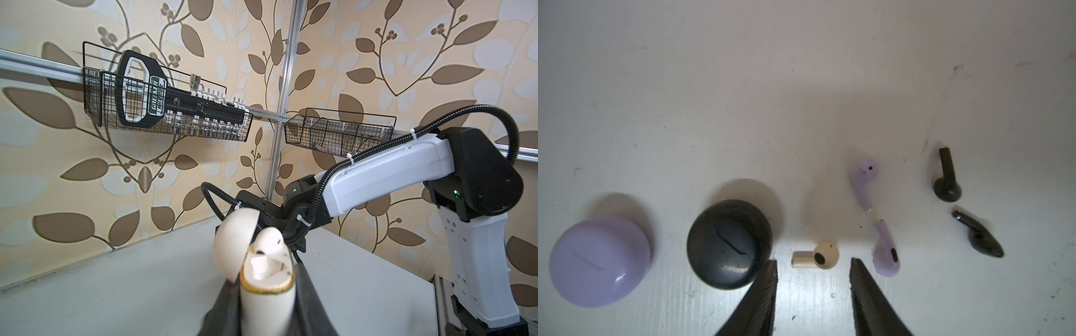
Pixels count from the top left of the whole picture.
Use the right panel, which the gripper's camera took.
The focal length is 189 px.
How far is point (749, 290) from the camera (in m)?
0.07
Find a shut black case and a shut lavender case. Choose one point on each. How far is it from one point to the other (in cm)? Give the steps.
Shut black case: pixel (729, 244), depth ≈ 10.7 cm
Shut lavender case: pixel (599, 262), depth ≈ 10.5 cm
Offset across the image ≈ 7.2 cm
Depth offset = 10.7 - 10.5 = 0.2 cm
Straight-line distance = √(offset across the image² + depth offset²) = √(7.2² + 0.2²) = 7.2 cm
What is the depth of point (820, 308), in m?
0.13
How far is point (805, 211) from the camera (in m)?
0.13
